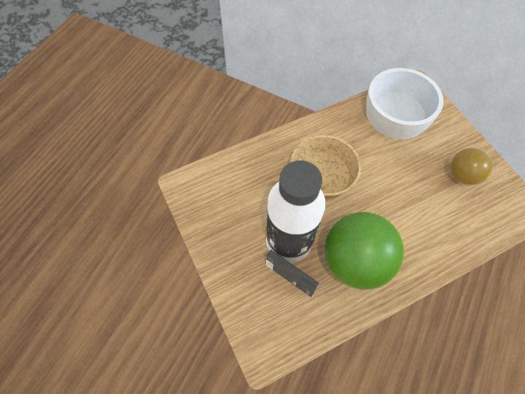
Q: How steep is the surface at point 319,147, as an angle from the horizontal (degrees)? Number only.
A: 73
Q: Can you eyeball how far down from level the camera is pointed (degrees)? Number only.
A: 63
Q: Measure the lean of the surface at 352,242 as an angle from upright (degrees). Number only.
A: 60
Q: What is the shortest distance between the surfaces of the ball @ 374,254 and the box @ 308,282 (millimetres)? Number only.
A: 16
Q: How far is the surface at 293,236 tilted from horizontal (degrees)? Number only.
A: 90
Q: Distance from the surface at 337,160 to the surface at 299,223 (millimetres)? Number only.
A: 147
